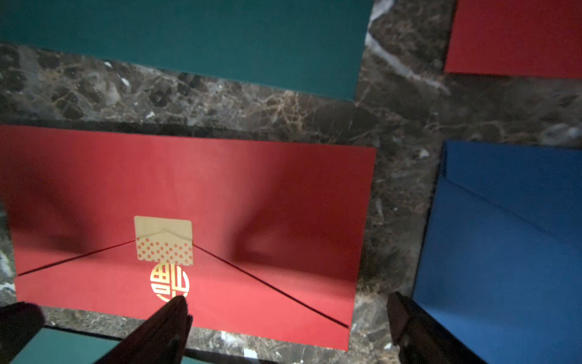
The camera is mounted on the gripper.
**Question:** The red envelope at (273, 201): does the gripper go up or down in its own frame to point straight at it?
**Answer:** Move the gripper up.

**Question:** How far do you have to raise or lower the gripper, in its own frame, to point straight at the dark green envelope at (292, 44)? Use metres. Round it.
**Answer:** Go 0.10m up.

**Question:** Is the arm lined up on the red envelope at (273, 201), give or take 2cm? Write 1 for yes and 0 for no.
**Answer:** 0

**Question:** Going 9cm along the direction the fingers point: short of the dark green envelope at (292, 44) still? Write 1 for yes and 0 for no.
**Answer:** 0

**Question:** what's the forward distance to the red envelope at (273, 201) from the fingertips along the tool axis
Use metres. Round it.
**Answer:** 0.03m or so.

